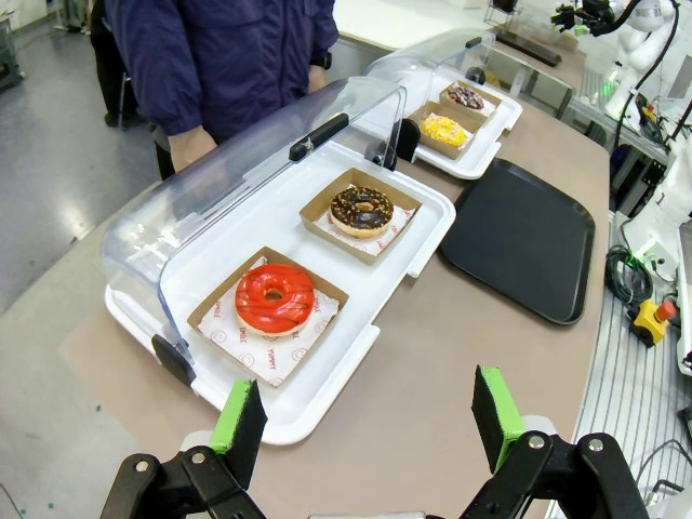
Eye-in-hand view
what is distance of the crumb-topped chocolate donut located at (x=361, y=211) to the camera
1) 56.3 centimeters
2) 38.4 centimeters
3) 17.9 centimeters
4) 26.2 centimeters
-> 1
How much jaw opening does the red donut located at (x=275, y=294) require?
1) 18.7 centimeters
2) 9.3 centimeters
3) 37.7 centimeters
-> 2
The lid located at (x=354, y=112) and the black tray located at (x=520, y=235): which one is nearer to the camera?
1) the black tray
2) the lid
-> 2
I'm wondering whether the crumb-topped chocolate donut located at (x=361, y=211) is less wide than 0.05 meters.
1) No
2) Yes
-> 1
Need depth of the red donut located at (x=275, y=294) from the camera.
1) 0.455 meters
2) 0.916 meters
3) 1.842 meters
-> 1
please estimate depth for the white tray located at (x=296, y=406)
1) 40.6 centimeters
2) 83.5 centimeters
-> 1
